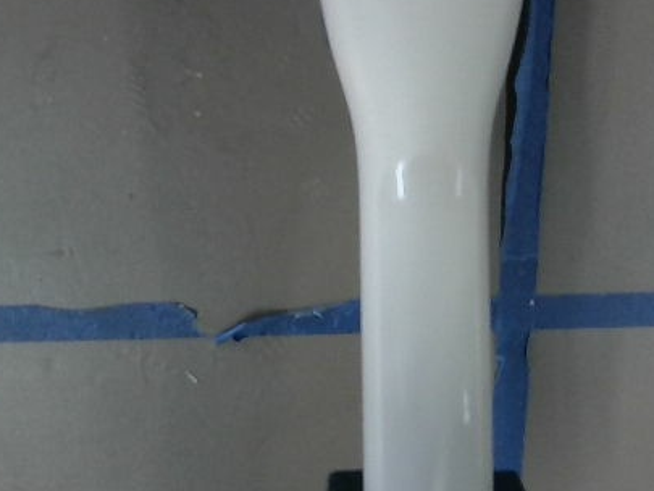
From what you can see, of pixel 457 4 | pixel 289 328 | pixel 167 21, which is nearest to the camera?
pixel 457 4

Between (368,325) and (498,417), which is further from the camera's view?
(498,417)

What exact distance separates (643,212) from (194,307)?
118 millimetres

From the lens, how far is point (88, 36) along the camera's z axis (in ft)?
0.572

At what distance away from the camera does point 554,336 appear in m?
0.197

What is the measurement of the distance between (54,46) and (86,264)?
0.053 meters

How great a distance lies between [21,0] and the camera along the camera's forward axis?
0.172 m

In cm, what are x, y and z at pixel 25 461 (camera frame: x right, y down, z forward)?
(-8.1, 5.8, 20.6)

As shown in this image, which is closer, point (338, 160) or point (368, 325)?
point (368, 325)

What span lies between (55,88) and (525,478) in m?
0.161

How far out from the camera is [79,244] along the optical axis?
0.189 m

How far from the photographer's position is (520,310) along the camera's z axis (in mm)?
195

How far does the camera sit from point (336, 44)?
0.131 m

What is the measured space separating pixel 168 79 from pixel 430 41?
0.078m

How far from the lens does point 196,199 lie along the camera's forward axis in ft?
0.609

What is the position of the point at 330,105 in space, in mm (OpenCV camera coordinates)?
(1, -34, 179)

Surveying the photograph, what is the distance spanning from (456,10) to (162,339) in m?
0.117

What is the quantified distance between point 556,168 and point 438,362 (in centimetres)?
8.1

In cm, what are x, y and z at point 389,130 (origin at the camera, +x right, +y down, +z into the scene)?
(1.1, -2.0, 12.6)

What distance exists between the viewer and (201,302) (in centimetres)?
19.3

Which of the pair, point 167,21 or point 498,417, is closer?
point 167,21

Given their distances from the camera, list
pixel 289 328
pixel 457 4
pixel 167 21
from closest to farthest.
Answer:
pixel 457 4 → pixel 167 21 → pixel 289 328

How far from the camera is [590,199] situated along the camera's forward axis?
0.612 feet
